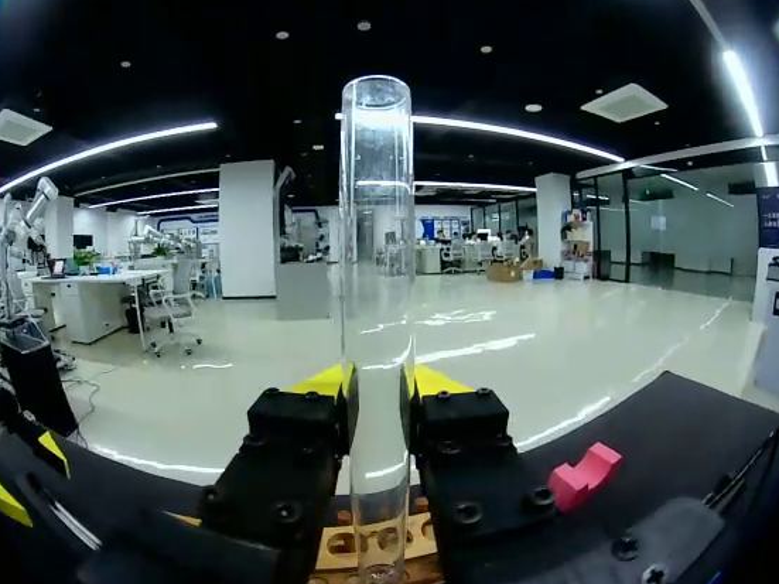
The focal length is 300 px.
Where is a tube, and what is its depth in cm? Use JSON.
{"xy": [375, 154], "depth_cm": 8.9}
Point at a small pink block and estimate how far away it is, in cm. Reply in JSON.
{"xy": [570, 482], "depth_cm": 17.9}
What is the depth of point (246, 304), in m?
4.385
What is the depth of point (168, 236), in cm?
361.8
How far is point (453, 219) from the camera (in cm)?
627.2
